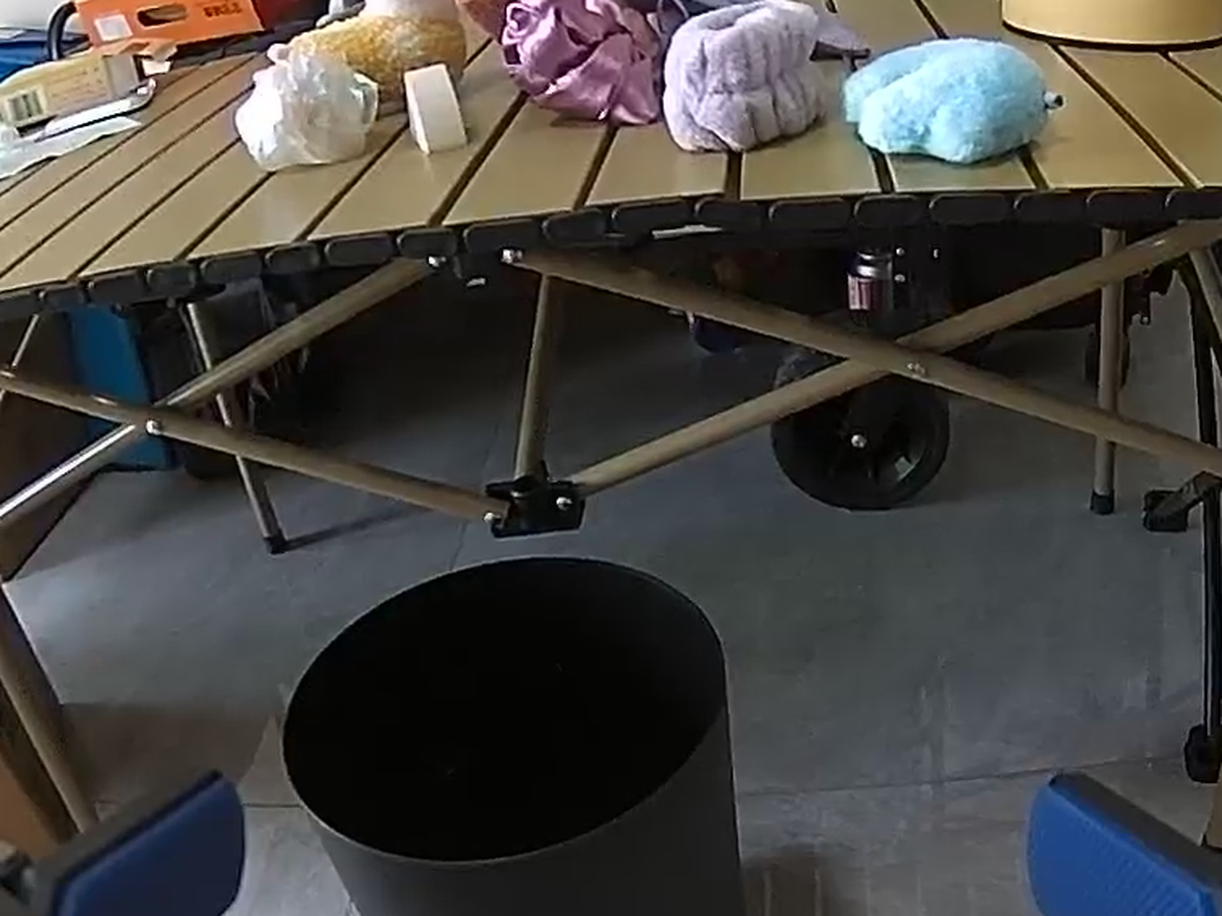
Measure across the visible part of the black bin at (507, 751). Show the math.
Actual size ≈ 18.8 cm
Edges: (332, 858), (736, 826)
Apparent size = √((736 - 332)² + (858 - 826)²) = 405 px
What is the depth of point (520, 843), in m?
0.741
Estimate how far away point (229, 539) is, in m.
1.244
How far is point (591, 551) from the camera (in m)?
1.137
